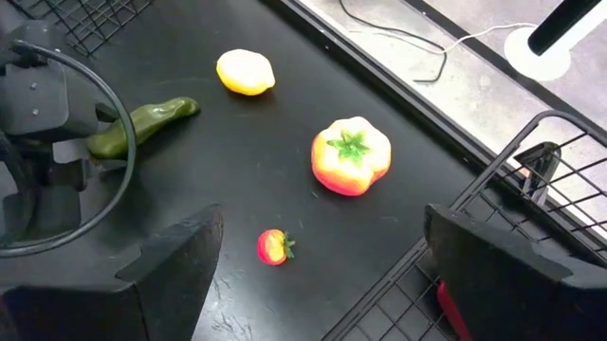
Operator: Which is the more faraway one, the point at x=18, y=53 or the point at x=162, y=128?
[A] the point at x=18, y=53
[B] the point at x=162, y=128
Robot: B
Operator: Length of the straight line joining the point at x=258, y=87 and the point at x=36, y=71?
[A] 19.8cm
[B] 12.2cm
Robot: A
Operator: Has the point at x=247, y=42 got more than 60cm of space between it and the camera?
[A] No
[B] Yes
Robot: A
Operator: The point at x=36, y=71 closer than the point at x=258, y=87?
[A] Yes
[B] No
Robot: A
